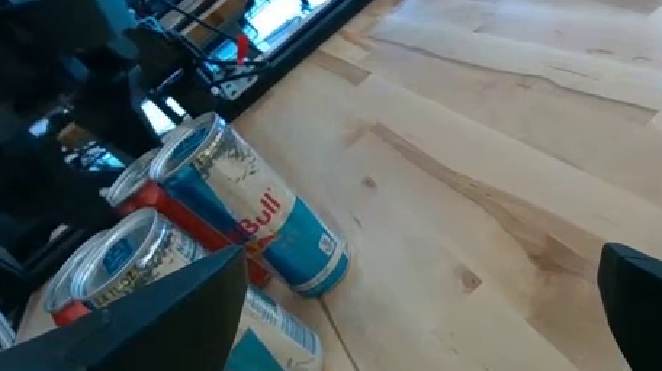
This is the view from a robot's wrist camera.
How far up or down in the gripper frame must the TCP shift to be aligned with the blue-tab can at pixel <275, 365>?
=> Down 0.123 m
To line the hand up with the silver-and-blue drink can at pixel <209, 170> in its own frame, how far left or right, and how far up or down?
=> Left 0.106 m; down 0.023 m
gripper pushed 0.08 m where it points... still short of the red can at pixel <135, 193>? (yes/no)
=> Yes
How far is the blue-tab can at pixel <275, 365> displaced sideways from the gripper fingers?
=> Left 0.071 m
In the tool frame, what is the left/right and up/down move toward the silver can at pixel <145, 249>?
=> Left 0.117 m; down 0.041 m
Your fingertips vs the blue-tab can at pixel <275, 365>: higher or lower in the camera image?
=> Higher
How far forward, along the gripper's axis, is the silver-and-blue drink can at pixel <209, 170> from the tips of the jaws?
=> About 0.149 m
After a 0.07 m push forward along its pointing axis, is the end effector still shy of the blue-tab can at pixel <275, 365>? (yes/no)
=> Yes
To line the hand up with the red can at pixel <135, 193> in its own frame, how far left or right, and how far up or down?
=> Left 0.159 m; down 0.043 m
